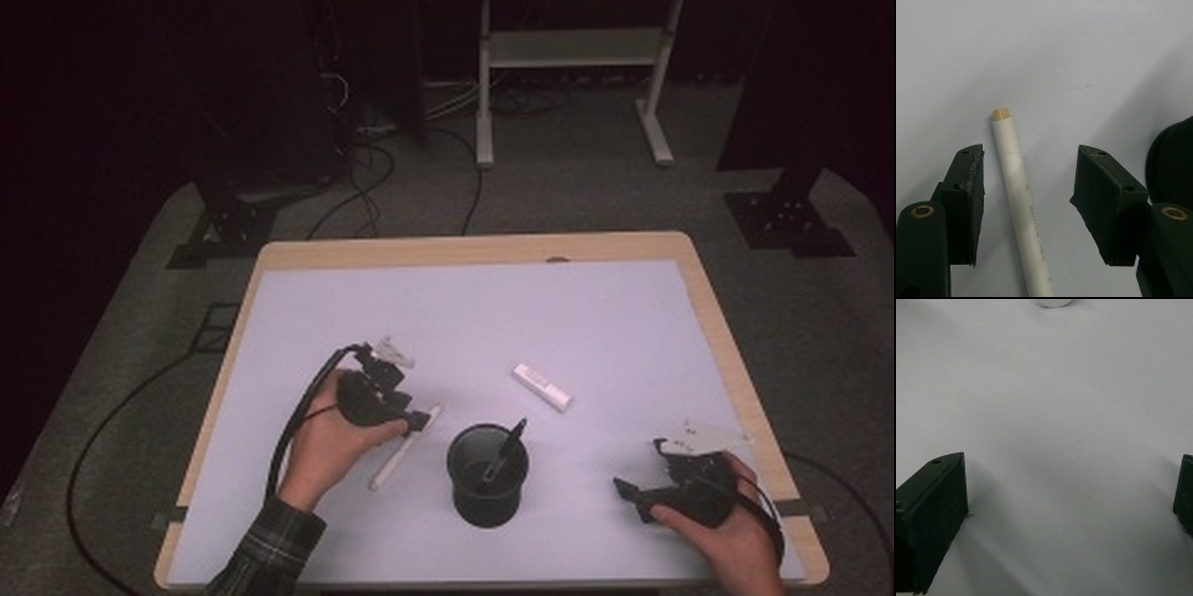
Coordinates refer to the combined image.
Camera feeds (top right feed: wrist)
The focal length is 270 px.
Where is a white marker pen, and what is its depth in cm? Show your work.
Location: (1018, 186)
Opposite edges: (1009, 206), (1031, 201)
Size in the image = √((1031 − 1009)² + (206 − 201)²) = 23 px
True size ≈ 1.2 cm
Depth = focal length × true size ÷ size in the image = 270 × 1.2 ÷ 23 = 14.1 cm
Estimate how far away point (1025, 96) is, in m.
0.175
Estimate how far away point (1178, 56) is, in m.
0.197
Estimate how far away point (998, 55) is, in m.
0.182
